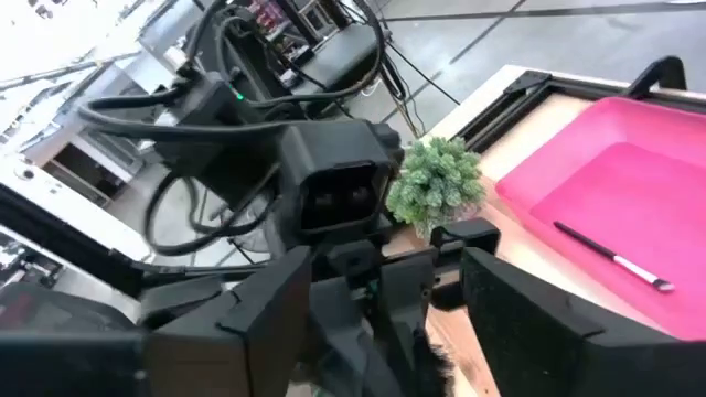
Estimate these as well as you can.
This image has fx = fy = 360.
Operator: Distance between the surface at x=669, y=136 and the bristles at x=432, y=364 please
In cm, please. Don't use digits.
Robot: Forty-four centimetres
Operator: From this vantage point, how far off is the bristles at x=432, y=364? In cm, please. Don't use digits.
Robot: Fourteen centimetres
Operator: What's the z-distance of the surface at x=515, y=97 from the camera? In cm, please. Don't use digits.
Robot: Sixty-six centimetres
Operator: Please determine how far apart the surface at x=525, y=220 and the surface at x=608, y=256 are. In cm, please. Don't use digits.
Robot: Nine centimetres
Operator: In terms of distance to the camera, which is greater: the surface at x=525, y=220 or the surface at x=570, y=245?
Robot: The surface at x=525, y=220
